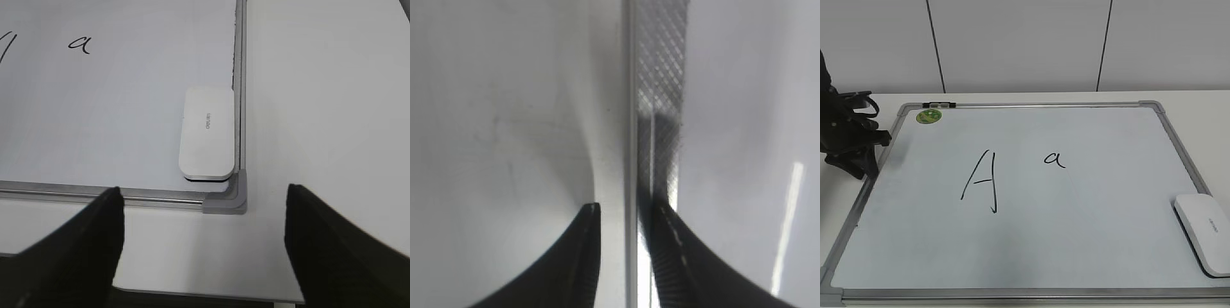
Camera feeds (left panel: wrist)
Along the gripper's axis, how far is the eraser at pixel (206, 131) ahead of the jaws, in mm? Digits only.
234

